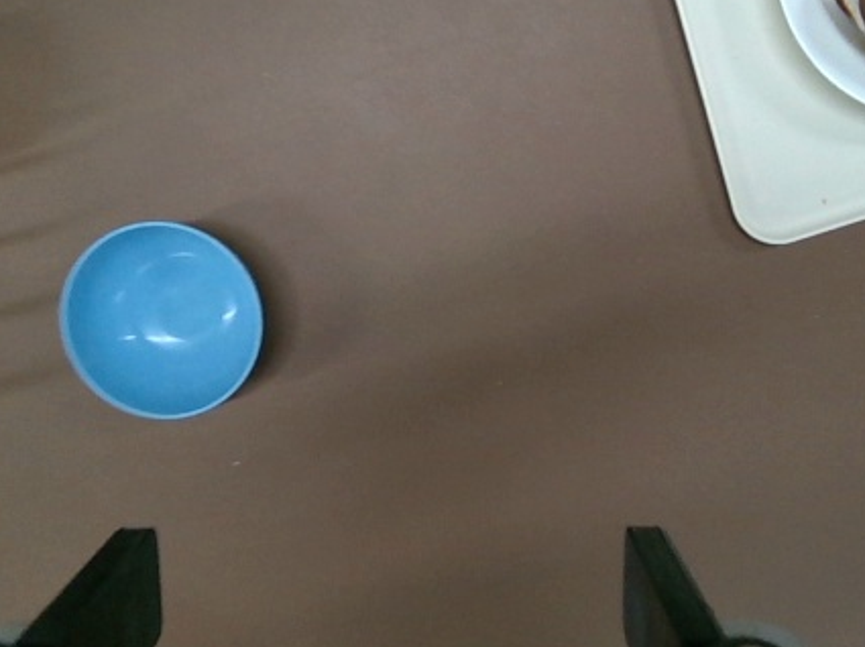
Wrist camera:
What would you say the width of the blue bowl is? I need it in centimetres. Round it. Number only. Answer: 13
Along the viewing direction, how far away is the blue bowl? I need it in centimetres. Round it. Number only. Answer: 56
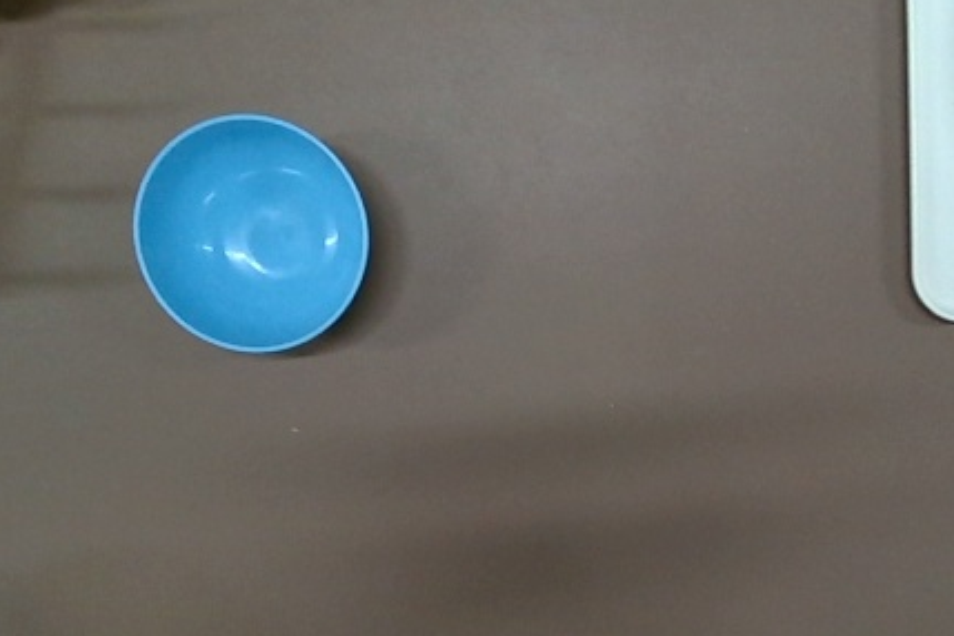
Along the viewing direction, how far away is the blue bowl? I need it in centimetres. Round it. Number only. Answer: 52
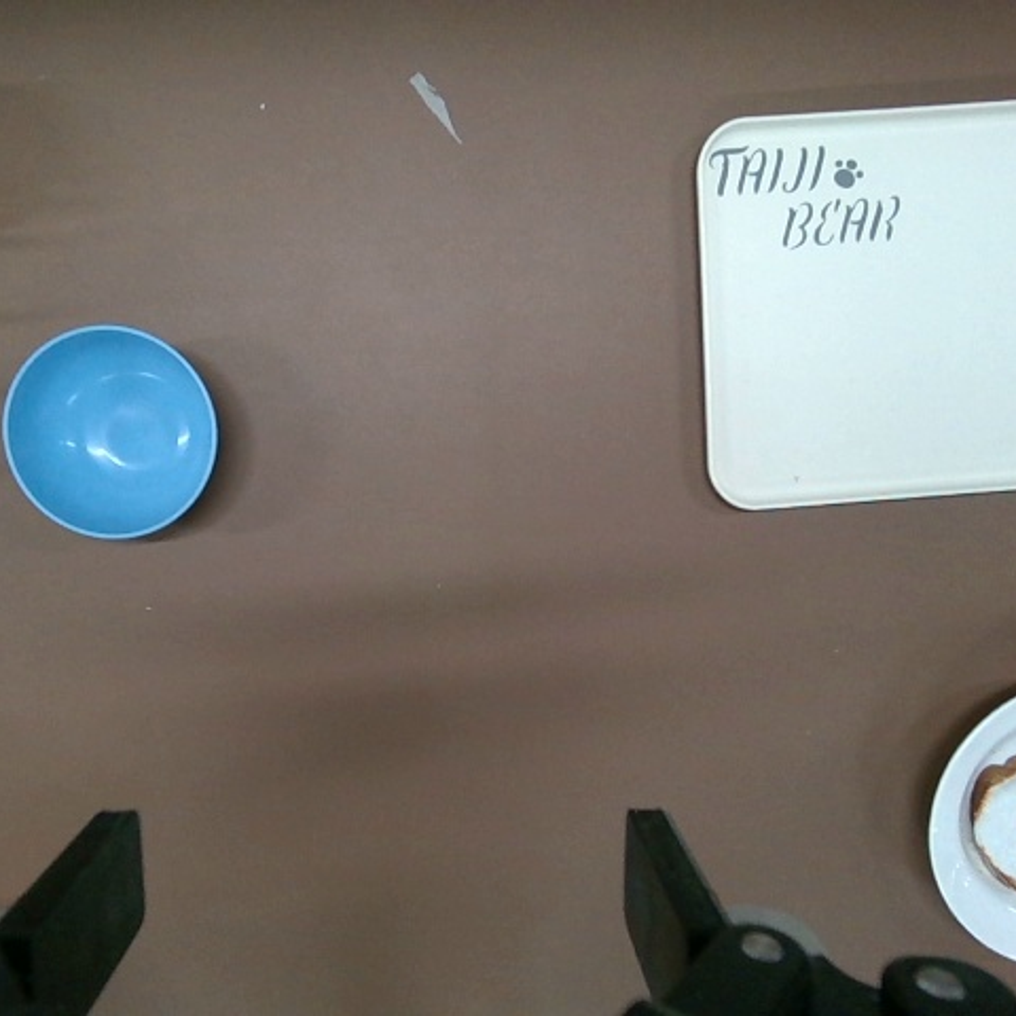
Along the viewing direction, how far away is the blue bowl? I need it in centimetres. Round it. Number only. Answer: 55
